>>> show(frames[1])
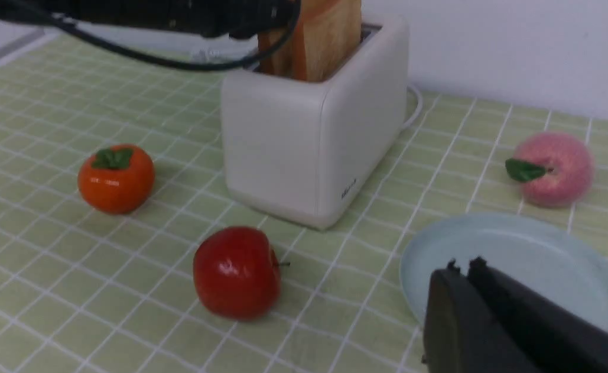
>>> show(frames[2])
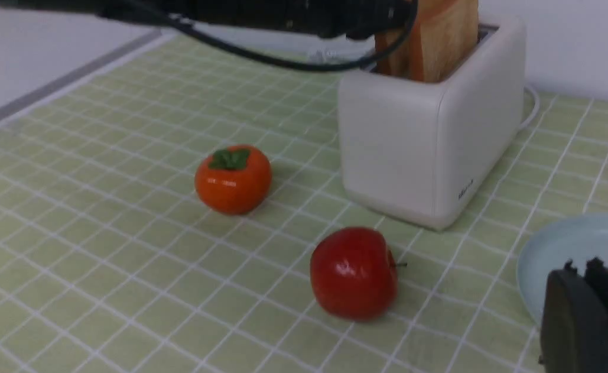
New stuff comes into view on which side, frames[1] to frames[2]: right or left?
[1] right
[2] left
[2]
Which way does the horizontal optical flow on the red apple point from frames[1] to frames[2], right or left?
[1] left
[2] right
[2]
